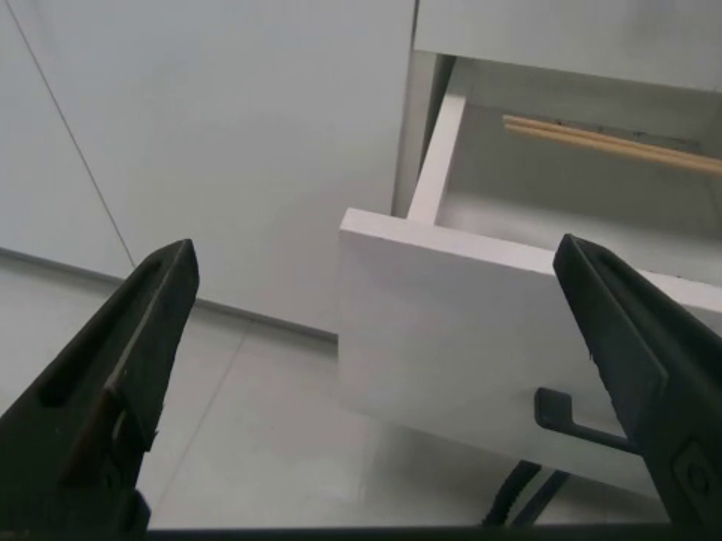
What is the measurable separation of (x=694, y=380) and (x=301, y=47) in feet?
1.238

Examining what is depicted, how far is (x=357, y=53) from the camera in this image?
0.382 metres

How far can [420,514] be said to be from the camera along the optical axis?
1.956 feet

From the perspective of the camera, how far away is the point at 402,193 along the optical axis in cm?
48.1

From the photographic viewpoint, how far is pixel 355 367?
1.110 feet

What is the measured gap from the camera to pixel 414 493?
0.609 metres

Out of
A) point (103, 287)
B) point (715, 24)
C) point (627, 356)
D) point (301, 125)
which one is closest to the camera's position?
point (627, 356)

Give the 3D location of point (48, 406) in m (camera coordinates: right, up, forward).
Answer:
(-0.050, -0.022, 0.075)

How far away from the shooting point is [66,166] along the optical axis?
0.562m

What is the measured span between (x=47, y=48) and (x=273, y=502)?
0.547 meters

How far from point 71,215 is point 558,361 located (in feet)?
2.040

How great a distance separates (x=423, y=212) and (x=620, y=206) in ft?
1.059

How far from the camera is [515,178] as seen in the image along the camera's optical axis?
543 mm

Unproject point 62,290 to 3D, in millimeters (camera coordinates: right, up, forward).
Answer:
(-486, -33, 773)

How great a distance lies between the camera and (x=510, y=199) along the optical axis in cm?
52.1

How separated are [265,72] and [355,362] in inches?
10.05

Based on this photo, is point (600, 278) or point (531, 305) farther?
point (531, 305)

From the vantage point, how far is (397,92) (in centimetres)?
39.8

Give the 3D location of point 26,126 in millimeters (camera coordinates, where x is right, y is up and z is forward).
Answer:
(-377, 162, 534)

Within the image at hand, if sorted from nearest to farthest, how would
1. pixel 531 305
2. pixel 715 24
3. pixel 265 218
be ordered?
1. pixel 531 305
2. pixel 715 24
3. pixel 265 218

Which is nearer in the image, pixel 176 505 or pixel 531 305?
pixel 531 305

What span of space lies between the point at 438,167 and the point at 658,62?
166 mm
